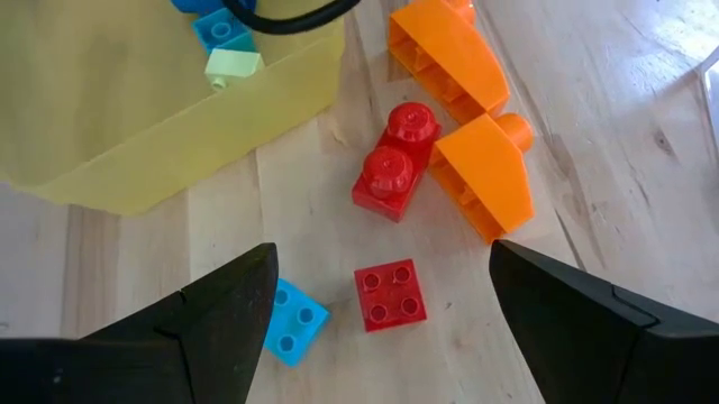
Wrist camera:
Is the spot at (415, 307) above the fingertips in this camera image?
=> no
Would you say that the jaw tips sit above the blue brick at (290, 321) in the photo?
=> yes
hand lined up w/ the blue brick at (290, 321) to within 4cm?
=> no
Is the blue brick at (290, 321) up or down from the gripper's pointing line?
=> down
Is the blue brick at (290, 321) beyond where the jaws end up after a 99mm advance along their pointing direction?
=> no
